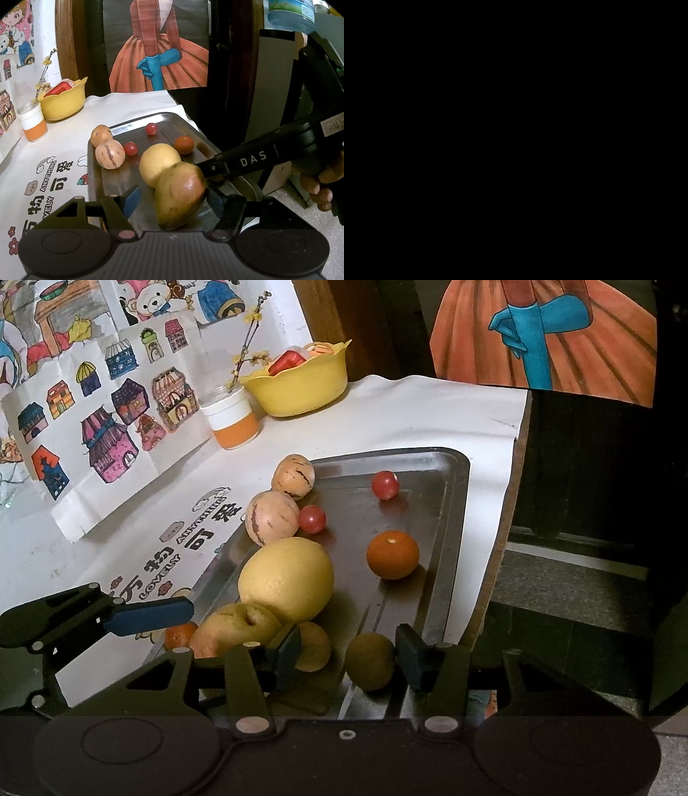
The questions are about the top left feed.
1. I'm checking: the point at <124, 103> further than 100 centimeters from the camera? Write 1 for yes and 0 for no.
0
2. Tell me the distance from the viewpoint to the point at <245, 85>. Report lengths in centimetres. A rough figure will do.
roughly 79 centimeters
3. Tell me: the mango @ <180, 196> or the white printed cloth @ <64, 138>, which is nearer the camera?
the mango
